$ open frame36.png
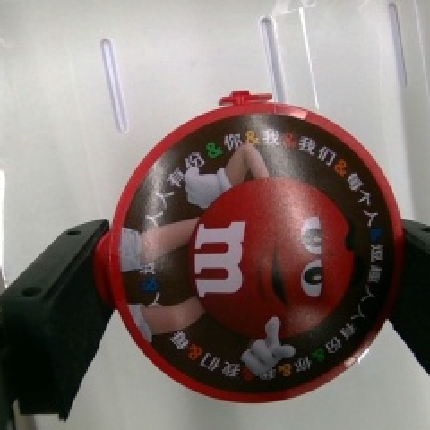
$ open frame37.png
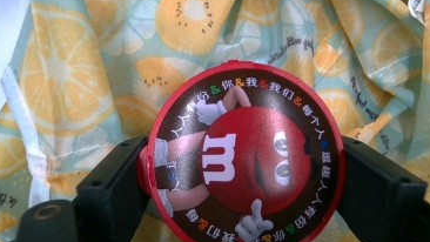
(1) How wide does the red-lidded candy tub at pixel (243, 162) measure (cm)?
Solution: 6.5
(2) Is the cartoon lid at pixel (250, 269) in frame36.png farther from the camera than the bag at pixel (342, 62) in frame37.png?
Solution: No
